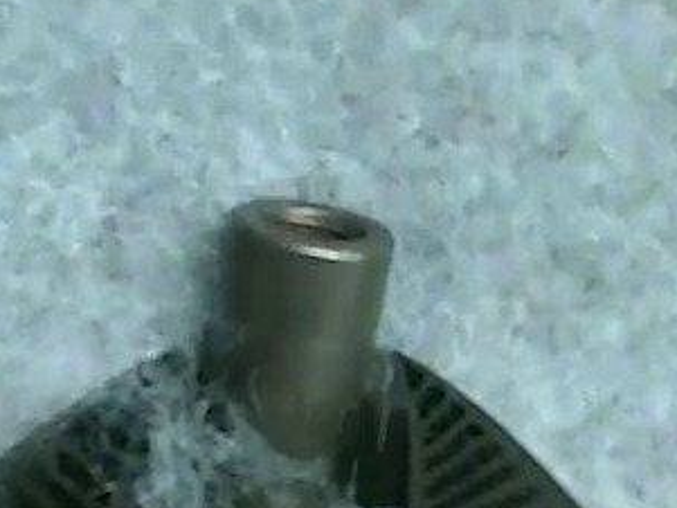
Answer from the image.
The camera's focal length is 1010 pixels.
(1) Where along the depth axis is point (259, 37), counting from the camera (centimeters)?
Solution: Approximately 11.0 cm.
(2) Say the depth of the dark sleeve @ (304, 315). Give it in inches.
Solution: The dark sleeve @ (304, 315) sits about 4.0 in away.
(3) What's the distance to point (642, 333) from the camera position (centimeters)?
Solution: It's 12.1 cm away.
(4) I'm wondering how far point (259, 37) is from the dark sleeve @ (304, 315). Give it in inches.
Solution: They're about 1.2 in apart.
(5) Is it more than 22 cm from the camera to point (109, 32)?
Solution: no
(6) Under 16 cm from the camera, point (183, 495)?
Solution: yes
